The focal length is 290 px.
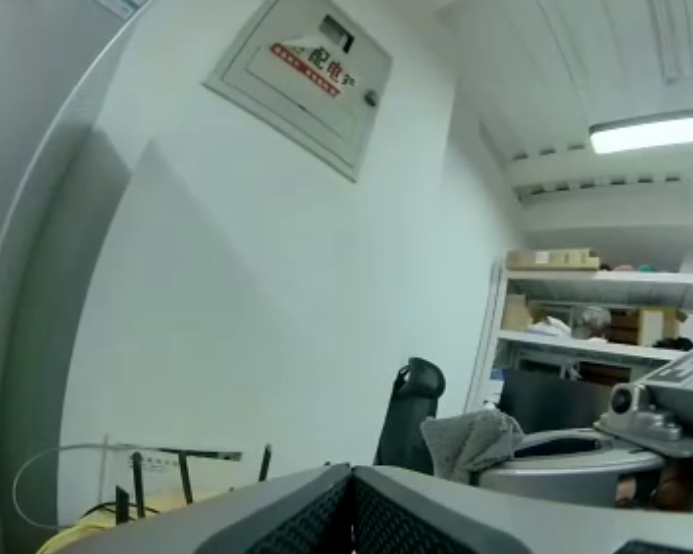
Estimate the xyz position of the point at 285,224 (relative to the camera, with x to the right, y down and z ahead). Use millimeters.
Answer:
(-153, -133, 746)

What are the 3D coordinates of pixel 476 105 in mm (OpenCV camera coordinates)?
(959, -1328, 2019)

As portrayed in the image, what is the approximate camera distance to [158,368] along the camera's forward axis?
0.541m

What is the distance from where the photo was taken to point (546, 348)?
1.890m

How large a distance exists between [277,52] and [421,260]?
0.817 m

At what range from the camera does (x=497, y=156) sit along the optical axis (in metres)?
2.260

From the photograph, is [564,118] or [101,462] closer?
[101,462]

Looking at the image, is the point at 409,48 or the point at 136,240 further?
the point at 409,48

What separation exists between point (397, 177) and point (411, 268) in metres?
0.323

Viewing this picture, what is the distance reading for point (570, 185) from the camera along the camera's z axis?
2.407m

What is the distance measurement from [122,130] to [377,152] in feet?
2.382

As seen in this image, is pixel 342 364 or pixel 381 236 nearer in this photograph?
pixel 342 364

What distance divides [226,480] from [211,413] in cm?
17.1

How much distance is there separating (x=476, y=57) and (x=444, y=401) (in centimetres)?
222.7

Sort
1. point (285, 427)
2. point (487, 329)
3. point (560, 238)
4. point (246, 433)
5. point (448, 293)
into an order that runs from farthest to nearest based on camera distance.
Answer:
point (560, 238) > point (487, 329) > point (448, 293) > point (285, 427) > point (246, 433)

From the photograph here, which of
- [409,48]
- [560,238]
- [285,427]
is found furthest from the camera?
[560,238]

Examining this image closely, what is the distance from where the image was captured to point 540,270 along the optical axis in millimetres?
1794

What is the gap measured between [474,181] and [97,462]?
229.3 cm

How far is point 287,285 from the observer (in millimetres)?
745

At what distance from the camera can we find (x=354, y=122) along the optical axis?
892mm

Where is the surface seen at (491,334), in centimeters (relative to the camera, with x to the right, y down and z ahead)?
(101.5, 38.8, 190.2)

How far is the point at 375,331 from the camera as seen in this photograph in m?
0.937

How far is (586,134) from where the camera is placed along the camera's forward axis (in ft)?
6.061
